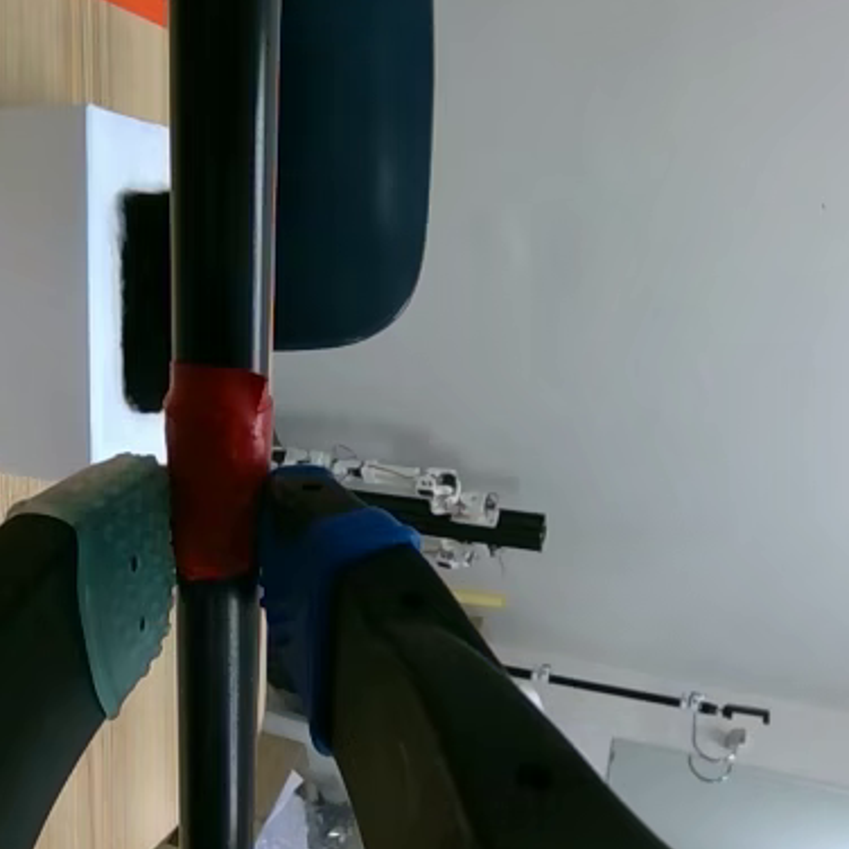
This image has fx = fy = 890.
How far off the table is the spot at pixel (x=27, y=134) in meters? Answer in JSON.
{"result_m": 0.045}

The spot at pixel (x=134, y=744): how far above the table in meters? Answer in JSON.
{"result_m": 0.000}

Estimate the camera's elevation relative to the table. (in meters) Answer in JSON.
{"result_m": 0.311}

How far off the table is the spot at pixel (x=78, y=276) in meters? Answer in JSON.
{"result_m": 0.071}

